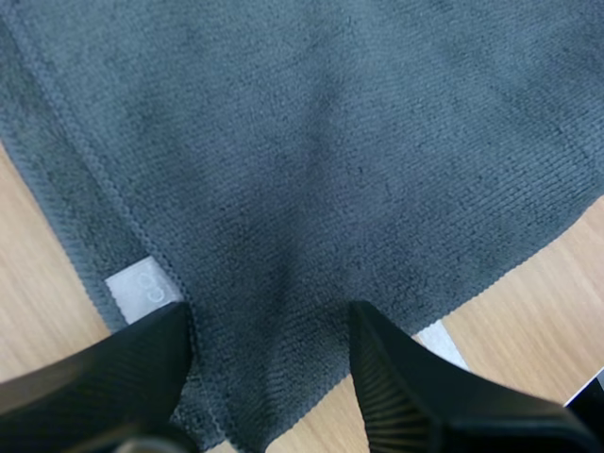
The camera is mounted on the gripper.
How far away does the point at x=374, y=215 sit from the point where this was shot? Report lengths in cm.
13.0 centimetres.
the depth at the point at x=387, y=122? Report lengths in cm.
13.7 centimetres.
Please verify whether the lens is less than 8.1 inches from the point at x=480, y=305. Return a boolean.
True
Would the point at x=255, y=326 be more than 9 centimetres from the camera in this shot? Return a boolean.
True
